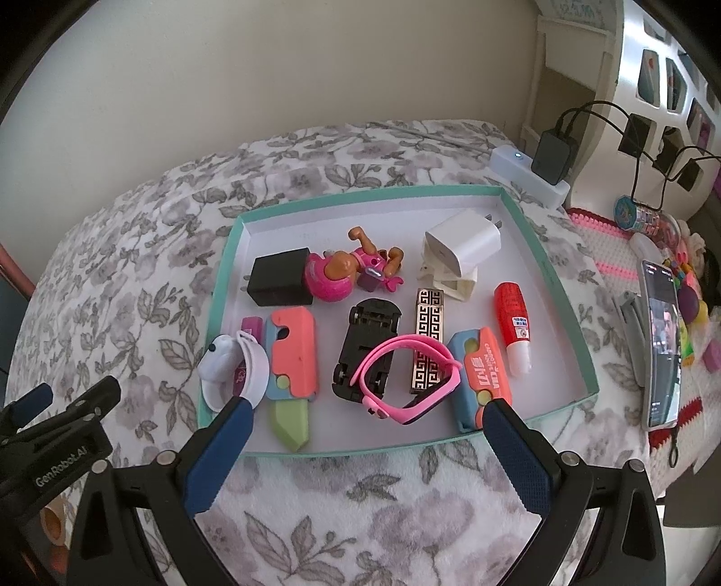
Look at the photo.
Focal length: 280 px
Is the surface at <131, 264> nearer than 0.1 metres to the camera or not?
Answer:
no
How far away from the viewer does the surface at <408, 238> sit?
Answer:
The depth is 258 millimetres.
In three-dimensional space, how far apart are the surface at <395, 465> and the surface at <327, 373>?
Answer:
That's roughly 83 millimetres.
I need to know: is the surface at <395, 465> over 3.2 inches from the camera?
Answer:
yes
